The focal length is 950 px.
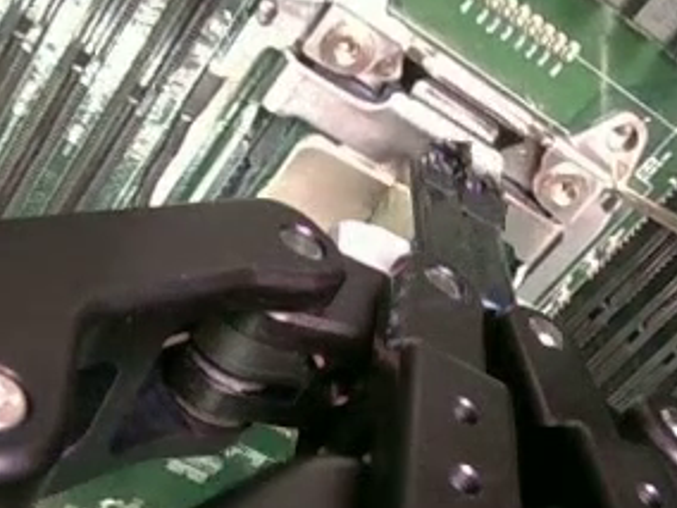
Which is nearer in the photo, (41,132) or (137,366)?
(137,366)

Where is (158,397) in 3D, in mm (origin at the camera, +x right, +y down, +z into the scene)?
(-21, 16, 109)

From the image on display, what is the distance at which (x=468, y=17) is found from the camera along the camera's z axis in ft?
0.511

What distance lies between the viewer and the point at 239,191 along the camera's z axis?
6.64 inches

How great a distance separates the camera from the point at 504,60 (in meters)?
0.160

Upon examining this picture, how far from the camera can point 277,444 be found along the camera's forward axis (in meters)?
0.210

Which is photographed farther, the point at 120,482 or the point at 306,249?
the point at 120,482

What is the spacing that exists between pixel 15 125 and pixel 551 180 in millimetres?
93

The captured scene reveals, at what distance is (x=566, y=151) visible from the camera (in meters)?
0.163

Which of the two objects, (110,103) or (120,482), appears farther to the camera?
(120,482)

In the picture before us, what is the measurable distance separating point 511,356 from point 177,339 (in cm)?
4.1

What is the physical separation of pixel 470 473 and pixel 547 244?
0.300 feet

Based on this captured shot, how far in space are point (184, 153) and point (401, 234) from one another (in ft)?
0.144

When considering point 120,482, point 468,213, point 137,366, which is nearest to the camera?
point 137,366

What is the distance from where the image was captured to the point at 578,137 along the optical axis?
0.165 m

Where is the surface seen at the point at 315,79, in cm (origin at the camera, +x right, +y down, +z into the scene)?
(-0.4, -2.8, 15.4)

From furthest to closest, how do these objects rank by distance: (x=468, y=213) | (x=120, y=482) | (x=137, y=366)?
1. (x=120, y=482)
2. (x=468, y=213)
3. (x=137, y=366)

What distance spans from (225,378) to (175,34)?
0.069m

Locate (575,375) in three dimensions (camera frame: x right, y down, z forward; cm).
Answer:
(3.0, 1.5, 11.7)

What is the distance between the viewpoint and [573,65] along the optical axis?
16.0 centimetres

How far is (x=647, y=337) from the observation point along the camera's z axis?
0.189m

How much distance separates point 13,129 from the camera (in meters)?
0.163

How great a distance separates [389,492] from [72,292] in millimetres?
33
